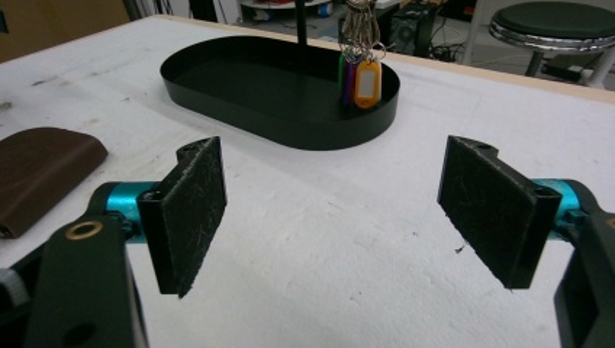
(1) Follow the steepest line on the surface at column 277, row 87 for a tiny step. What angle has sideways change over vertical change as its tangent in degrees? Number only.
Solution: 90
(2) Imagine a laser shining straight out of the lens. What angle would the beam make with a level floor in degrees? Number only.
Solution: 42
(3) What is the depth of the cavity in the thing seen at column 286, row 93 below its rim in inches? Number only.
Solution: 1.1
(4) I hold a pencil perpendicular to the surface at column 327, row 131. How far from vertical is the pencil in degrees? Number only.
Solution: 87
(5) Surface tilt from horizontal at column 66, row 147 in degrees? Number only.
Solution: 5
